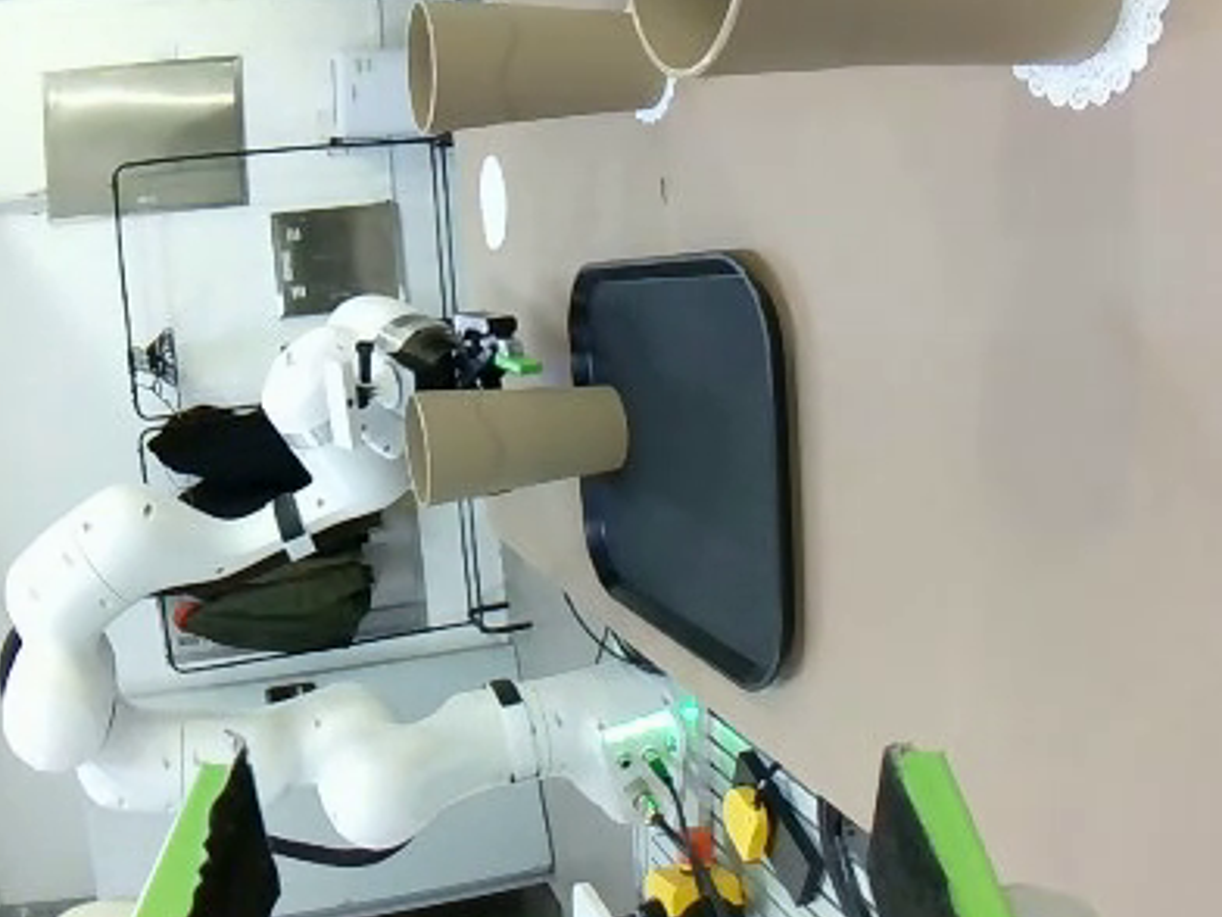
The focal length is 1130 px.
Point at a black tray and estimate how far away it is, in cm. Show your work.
Pixel: (678, 332)
Opposite edges: (670, 260), (701, 655)
Size in pixels = sqrt((701 - 670)^2 + (655 - 260)^2) = 396 px
Physical size: about 26.2 cm
Distance = focal length * physical size / size in pixels = 1130 * 26.2 / 396 = 74.8 cm
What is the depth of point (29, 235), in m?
4.145
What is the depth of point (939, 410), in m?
0.482
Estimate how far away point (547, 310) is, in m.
1.018
